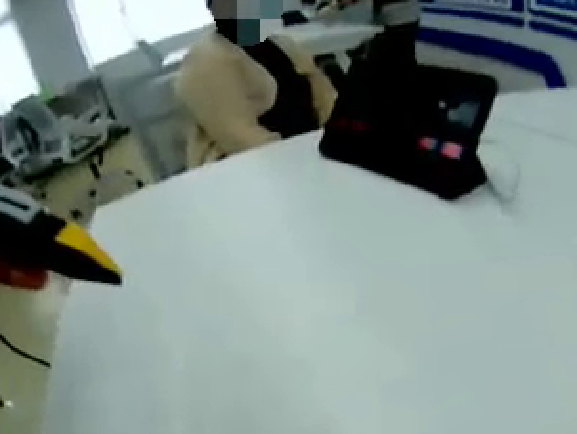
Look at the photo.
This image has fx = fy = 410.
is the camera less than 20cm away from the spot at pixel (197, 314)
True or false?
false
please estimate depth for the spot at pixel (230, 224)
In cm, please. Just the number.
46
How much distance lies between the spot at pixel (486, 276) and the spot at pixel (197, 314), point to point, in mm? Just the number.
249
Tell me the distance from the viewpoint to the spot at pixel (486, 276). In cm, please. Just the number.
30
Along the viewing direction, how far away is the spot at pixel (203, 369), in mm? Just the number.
282
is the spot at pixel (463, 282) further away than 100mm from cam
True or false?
true
